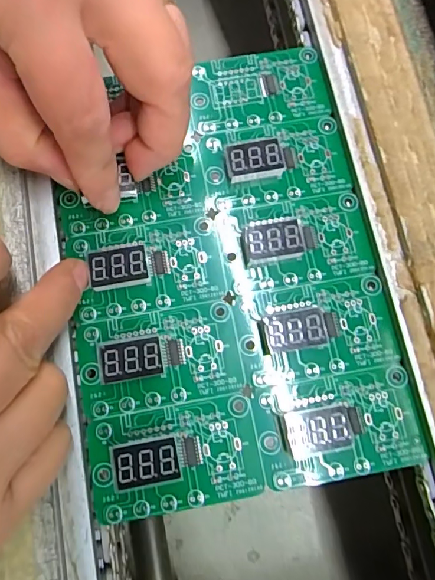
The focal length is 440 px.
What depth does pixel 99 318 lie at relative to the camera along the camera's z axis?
17.4cm

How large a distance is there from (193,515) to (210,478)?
116 mm

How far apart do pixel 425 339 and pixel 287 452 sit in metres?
0.068

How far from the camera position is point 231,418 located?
0.559ft

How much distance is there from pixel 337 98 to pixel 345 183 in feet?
0.129

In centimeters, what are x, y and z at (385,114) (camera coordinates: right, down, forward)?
(7.0, -7.4, 18.8)

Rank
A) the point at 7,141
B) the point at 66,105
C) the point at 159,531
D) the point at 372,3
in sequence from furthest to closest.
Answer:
1. the point at 159,531
2. the point at 372,3
3. the point at 7,141
4. the point at 66,105

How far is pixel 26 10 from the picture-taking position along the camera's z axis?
109mm

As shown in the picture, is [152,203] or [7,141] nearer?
[7,141]

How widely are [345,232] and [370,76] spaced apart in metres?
0.069

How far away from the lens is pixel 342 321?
0.180m

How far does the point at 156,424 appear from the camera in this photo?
6.58 inches

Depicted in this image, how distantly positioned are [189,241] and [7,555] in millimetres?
128

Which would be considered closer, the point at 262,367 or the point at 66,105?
the point at 66,105

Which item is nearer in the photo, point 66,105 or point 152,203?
point 66,105

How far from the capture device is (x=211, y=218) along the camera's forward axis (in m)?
0.186

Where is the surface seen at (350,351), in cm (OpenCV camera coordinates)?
(5.2, 2.4, 17.8)

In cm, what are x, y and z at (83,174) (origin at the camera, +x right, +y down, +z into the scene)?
(-4.7, -4.0, 15.1)

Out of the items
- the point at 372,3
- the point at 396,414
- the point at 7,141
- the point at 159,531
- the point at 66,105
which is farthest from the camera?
the point at 159,531

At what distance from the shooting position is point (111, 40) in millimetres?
129

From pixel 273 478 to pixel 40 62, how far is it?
0.157 metres

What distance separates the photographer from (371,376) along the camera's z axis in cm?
17.6

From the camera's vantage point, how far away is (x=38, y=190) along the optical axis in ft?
0.583
